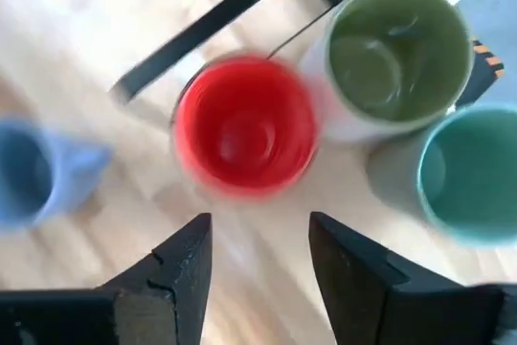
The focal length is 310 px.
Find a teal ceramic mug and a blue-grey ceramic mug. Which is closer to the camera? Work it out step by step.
Teal ceramic mug: at (450, 172), depth ≈ 26.8 cm
Blue-grey ceramic mug: at (24, 172), depth ≈ 30.9 cm
Compare the depths: 26.8 < 30.9
Closer to the camera: teal ceramic mug
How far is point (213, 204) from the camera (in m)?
0.333
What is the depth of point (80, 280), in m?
0.337
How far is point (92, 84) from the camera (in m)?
0.330
